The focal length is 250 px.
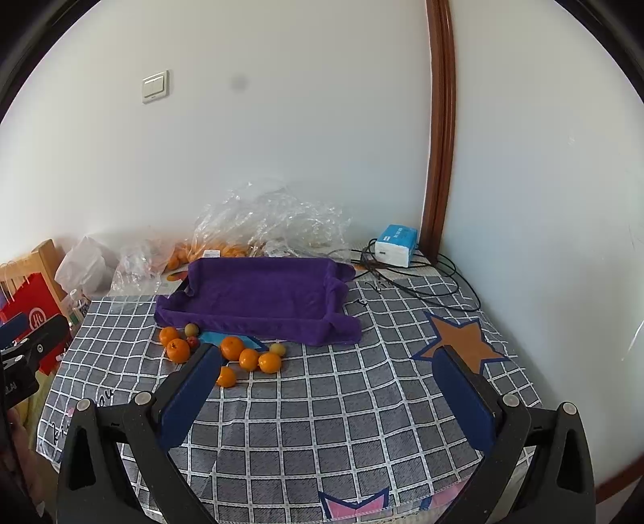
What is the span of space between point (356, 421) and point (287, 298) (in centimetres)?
28.0

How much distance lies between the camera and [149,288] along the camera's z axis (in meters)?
0.478

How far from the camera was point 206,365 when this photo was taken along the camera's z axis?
92 millimetres

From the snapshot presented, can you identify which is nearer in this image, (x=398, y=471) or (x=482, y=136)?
(x=398, y=471)

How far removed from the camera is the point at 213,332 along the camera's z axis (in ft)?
1.335

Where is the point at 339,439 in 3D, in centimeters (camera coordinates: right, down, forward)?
(1.6, 20.4, 25.8)

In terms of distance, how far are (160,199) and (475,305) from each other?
0.879 m

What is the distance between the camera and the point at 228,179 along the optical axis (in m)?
0.599

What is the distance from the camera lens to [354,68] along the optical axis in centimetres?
48.2

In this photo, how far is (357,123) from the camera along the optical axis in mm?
569

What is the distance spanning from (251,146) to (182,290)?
39.6cm

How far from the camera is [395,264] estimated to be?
1.980ft

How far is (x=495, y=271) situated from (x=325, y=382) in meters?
0.446

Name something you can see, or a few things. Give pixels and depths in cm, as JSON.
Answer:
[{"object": "purple towel", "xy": [262, 294], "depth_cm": 50.0}, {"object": "blue-and-white box", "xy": [397, 246], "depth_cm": 58.1}]

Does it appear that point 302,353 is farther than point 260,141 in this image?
No

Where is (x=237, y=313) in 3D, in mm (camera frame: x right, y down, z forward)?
(-171, 75, 447)

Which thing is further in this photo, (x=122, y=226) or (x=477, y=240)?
(x=122, y=226)

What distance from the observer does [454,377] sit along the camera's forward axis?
0.084 metres
